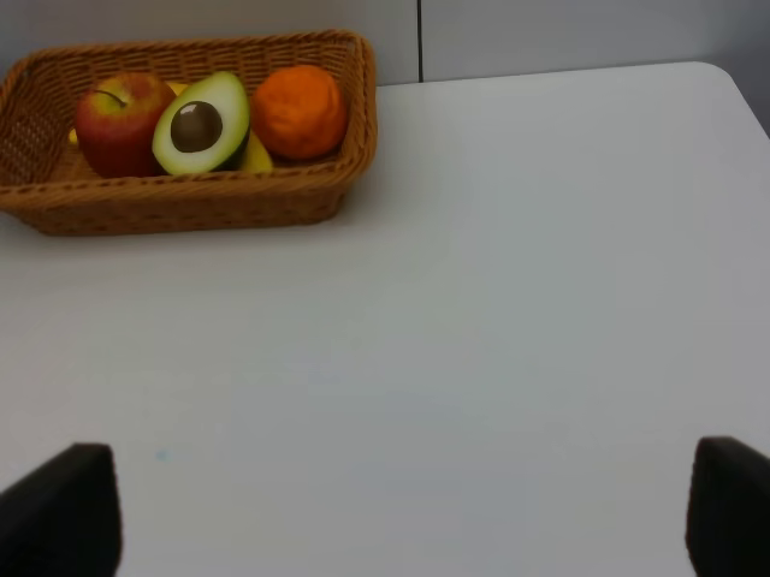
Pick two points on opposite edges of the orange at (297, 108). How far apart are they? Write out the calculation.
Real size ≈ 7.2 cm
Edge pixels: (289, 67), (307, 159)
Size in pixels = √((307 - 289)² + (159 - 67)²) = 94 px
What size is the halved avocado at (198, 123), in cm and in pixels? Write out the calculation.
Real size ≈ 6.6 cm
Edge pixels: (158, 123), (249, 123)
Size in pixels = 249 - 158 = 91 px
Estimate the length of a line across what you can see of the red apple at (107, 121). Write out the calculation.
Real size ≈ 5.6 cm
Edge pixels: (76, 115), (153, 130)
Size in pixels = √((153 - 76)² + (130 - 115)²) = 78 px
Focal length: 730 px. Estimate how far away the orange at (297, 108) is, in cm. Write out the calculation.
Distance from the camera = focal length × real size / size in pixels = 730 × 7.2 / 94 = 55.9 cm
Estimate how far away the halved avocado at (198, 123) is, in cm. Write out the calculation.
Distance from the camera = focal length × real size / size in pixels = 730 × 6.6 / 91 = 52.9 cm
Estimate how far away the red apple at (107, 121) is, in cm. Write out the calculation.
Distance from the camera = focal length × real size / size in pixels = 730 × 5.6 / 78 = 52.4 cm
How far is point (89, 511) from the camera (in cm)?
10.1
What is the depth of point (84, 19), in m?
0.63
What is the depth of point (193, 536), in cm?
39.7
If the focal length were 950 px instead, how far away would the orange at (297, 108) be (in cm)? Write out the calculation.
Distance from the camera = focal length × real size / size in pixels = 950 × 7.2 / 94 = 72.8 cm
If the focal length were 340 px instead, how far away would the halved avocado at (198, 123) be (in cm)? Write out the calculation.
Distance from the camera = focal length × real size / size in pixels = 340 × 6.6 / 91 = 24.7 cm
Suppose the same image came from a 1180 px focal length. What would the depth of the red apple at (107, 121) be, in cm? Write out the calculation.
Distance from the camera = focal length × real size / size in pixels = 1180 × 5.6 / 78 = 84.7 cm
